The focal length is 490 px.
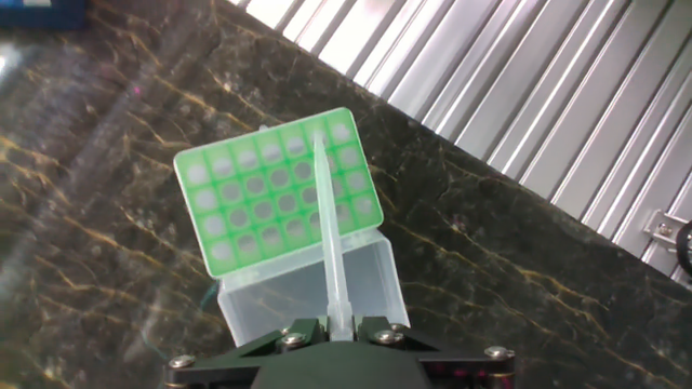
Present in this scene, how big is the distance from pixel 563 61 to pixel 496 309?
10.45 inches

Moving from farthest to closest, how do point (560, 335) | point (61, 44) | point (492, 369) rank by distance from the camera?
point (560, 335), point (61, 44), point (492, 369)

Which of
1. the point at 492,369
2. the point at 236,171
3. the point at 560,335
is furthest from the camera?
the point at 560,335

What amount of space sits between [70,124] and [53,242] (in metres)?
0.105

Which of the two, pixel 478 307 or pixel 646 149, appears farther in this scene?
pixel 646 149

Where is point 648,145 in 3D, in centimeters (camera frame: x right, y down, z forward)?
(31.8, -4.7, 52.2)

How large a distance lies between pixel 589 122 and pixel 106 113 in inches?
18.68

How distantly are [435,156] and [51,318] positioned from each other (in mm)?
379

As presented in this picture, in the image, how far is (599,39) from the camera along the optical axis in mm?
519

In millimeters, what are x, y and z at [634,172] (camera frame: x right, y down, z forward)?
(300, -19, 518)

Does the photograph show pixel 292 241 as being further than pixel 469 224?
No

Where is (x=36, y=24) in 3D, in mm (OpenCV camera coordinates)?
(-268, -142, 420)

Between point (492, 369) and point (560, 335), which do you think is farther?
point (560, 335)

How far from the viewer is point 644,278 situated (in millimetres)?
513

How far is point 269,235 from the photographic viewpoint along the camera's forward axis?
1.061 feet

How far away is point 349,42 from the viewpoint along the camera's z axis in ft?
1.564

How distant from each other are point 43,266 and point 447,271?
0.367 metres

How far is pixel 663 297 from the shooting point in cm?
51.6

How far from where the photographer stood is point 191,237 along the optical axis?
0.448m

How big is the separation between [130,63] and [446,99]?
300 mm

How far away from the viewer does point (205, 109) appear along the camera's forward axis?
0.454 meters

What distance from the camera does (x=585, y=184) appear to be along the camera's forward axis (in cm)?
50.8

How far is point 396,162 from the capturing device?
0.478 m
